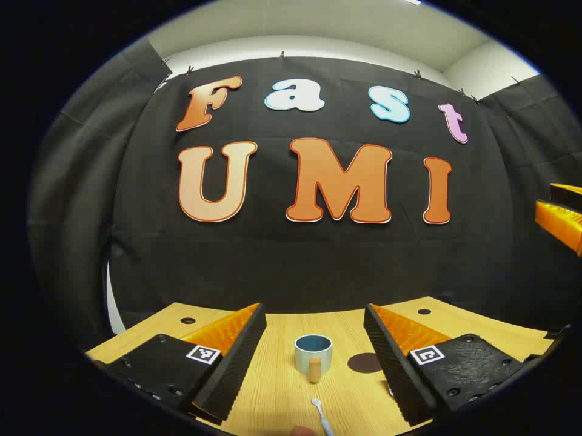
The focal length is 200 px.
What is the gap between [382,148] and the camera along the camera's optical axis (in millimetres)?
648

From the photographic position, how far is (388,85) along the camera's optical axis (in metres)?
0.654

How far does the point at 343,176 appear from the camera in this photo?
655 millimetres

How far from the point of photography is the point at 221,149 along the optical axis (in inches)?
26.73

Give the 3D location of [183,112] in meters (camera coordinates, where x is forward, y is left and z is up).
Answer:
(0.694, 0.534, 0.571)

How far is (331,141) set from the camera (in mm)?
661

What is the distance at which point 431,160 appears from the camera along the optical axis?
64.2 cm

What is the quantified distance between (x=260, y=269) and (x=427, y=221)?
2.242ft

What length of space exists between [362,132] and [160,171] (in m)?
0.874

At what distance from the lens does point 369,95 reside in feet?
2.165

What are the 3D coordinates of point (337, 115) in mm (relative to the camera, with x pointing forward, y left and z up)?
(665, -172, 474)

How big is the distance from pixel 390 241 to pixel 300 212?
0.357m

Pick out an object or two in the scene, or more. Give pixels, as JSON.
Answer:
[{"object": "white toothbrush", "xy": [323, 418]}, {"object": "dark round coaster", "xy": [363, 363]}, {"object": "wooden desktop", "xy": [279, 387]}, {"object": "pale cup", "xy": [313, 353]}]

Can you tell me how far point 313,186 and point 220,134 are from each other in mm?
453

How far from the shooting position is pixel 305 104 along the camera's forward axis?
0.661m
